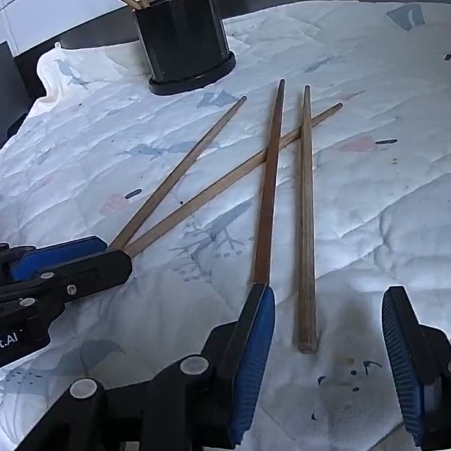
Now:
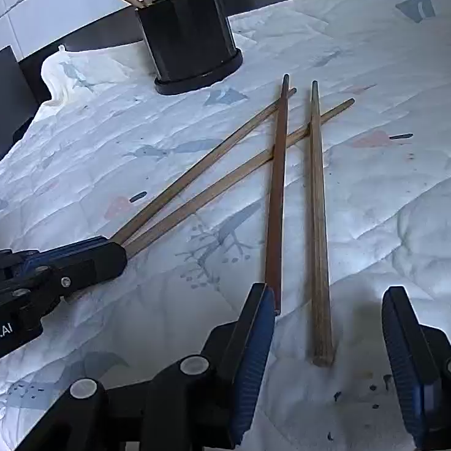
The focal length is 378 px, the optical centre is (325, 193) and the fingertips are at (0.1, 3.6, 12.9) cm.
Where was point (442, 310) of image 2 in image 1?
[419, 304]
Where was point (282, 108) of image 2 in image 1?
[276, 112]
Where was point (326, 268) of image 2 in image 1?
[313, 263]
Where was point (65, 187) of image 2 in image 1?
[60, 184]
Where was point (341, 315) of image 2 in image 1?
[326, 306]
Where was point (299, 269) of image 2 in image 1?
[288, 264]
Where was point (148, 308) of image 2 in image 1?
[143, 299]
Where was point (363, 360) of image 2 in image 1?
[345, 348]
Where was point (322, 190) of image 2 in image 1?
[310, 190]
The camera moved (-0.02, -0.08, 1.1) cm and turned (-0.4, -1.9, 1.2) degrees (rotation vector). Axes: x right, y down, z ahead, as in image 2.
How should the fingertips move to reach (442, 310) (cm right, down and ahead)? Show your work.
Match in image 1: (419, 304)
Lens distortion: too large to triangulate
Estimated depth ≈ 11.9 cm
Right of the camera ≈ 4.0 cm
Down from the camera ≈ 3.9 cm
Offset = (right, down, depth) − fingertips = (4.0, 3.9, 11.9) − (0.1, 3.6, 12.9) = (3.9, 0.3, -1.0) cm
Between the fingers? maybe
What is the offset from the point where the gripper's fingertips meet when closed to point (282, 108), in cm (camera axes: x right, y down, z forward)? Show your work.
Match in image 1: (276, 112)
Lens distortion: small
With the camera's turn undone = (276, 112) rotated by (0.4, 1.9, -1.2) degrees = (287, 110)
Parallax in x = 287 − 282 = 5 px, too small to triangulate
Estimated depth ≈ 26.0 cm
Right of the camera ≈ -3.1 cm
Down from the camera ≈ -6.0 cm
Offset = (right, down, depth) − fingertips = (-3.1, -6.0, 26.0) − (0.1, 3.6, 12.9) = (-3.2, -9.6, 13.1) cm
Between the fingers? no
